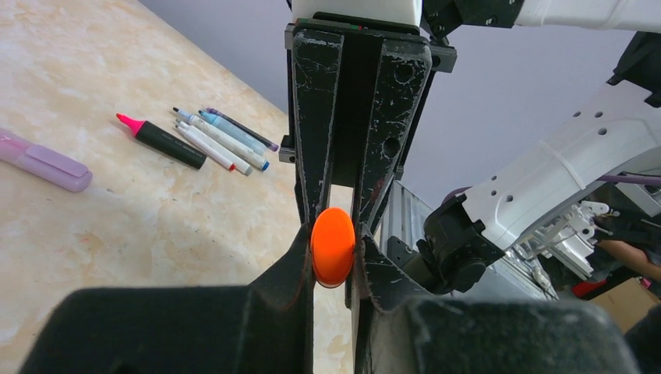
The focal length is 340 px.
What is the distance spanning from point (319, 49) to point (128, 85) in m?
0.374

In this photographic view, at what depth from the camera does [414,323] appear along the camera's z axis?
0.037m

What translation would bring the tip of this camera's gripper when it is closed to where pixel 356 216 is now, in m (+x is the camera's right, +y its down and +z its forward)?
(0.010, -0.005, 0.009)

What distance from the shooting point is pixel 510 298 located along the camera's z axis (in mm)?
687

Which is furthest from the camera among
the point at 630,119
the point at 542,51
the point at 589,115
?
the point at 542,51

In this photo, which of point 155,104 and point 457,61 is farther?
point 457,61

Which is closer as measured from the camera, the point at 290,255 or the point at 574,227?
the point at 290,255

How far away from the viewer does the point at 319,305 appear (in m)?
0.363

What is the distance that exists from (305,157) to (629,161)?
13.34 inches

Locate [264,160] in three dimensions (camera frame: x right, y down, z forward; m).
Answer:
(-0.097, -0.037, 0.461)

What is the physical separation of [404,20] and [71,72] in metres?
0.392

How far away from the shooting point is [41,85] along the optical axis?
13.01 inches

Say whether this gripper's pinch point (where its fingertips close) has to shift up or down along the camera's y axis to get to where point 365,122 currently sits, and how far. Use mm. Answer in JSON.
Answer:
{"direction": "up", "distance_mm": 51}

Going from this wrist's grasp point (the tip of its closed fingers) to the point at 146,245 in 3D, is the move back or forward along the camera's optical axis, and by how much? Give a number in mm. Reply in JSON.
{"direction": "forward", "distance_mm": 137}

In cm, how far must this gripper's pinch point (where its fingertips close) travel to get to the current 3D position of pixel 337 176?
4.8

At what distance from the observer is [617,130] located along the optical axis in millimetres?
310

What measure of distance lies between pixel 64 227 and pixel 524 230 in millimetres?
430

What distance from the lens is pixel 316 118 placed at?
154 millimetres

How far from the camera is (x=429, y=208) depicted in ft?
2.495

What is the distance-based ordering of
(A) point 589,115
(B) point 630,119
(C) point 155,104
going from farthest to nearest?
1. (C) point 155,104
2. (A) point 589,115
3. (B) point 630,119

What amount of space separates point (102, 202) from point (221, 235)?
0.353 feet

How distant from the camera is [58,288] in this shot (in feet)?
0.740

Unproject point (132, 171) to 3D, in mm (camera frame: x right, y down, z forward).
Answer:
(-200, -15, 328)

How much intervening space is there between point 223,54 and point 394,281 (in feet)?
2.256

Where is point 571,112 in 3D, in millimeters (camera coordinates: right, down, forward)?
(439, -139, 621)

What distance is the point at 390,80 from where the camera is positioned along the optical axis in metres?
0.143

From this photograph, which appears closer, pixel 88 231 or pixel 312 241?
pixel 312 241
